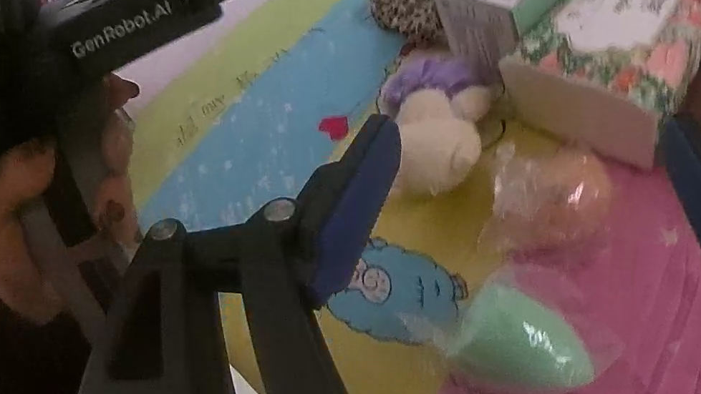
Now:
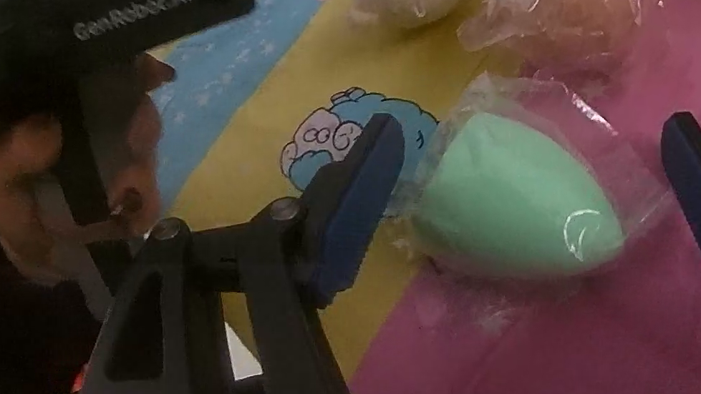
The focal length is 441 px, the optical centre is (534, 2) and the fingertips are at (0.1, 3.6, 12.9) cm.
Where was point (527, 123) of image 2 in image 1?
[524, 293]
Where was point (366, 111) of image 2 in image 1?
[389, 257]
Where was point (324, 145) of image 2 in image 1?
[355, 283]
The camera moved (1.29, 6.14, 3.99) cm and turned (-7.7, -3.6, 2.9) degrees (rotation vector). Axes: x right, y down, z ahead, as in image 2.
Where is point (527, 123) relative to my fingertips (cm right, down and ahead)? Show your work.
Match in image 1: (524, 293)
Lens distortion: too large to triangulate
Estimated depth ≈ 11.5 cm
Right of the camera = (x − centre x) × depth / focal length = (527 − 534) × 11.5 / 441 = -0.2 cm
Down from the camera = (y − centre y) × depth / focal length = (123 − 2) × 11.5 / 441 = 3.2 cm
From the fingertips = (right, down, depth) − fingertips = (-0.2, 3.2, 11.5) − (0.1, 3.6, 12.9) = (-0.3, -0.4, -1.4) cm
Between the fingers? yes
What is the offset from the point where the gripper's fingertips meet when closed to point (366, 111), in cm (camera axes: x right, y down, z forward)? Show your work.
Match in image 1: (389, 257)
Lens distortion: too large to triangulate
Estimated depth ≈ 16.2 cm
Right of the camera ≈ -6.6 cm
Down from the camera ≈ 4.3 cm
From the fingertips = (right, down, depth) − fingertips = (-6.6, 4.3, 16.2) − (0.1, 3.6, 12.9) = (-6.7, 0.7, 3.3) cm
Between the fingers? no
